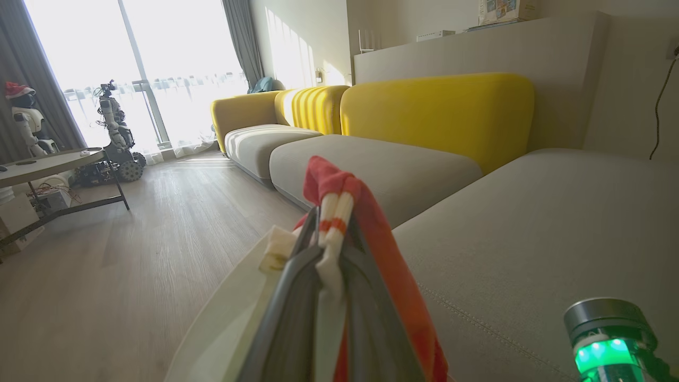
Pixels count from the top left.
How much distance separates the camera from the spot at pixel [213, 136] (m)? roughly 3.73 metres
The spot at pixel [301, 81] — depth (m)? roughly 3.06 metres
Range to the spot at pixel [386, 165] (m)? roughly 1.07 metres
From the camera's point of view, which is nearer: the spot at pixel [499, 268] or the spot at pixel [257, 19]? the spot at pixel [499, 268]
